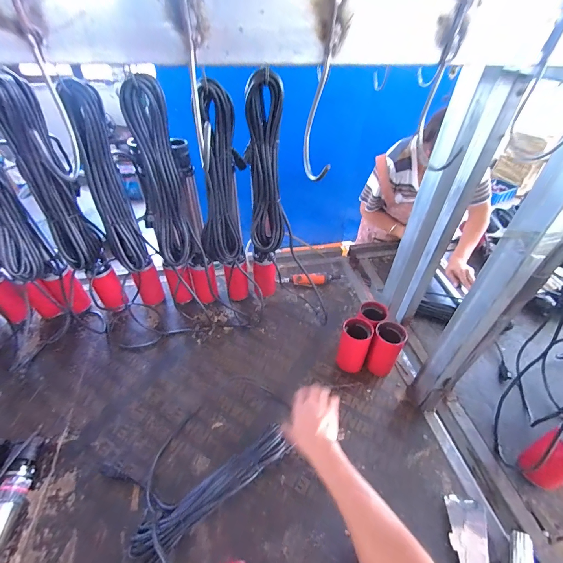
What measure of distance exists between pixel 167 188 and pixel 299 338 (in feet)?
1.911

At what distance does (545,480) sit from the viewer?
0.657 meters

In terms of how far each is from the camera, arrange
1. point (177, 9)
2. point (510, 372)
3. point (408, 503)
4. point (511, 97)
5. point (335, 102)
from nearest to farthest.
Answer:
point (177, 9) < point (511, 97) < point (408, 503) < point (510, 372) < point (335, 102)

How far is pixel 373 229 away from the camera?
140.9 cm

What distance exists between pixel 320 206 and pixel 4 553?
7.281 feet

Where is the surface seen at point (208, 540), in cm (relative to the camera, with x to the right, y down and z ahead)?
(-14.2, 50.2, 58.1)

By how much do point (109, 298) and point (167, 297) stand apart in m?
0.190

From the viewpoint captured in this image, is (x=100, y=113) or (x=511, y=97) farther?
(x=511, y=97)

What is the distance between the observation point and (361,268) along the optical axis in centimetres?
125.0

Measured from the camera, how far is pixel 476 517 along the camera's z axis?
0.607m

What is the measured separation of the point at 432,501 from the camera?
2.073 ft

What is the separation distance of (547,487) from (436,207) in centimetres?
66.1

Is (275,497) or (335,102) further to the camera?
(335,102)

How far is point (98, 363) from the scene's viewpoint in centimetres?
85.8

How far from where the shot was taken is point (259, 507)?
619mm

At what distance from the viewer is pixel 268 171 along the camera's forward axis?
1.958 ft

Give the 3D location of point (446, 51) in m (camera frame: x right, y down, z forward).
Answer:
(0.134, -0.187, 0.243)

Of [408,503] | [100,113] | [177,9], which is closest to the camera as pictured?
[177,9]

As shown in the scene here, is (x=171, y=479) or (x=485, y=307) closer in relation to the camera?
(x=485, y=307)

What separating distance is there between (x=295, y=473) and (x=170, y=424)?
32.2 cm

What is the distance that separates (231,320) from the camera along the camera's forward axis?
3.263 feet

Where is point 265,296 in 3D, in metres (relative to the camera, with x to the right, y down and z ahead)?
(-0.058, 0.052, 1.060)

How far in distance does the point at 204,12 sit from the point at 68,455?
0.866m
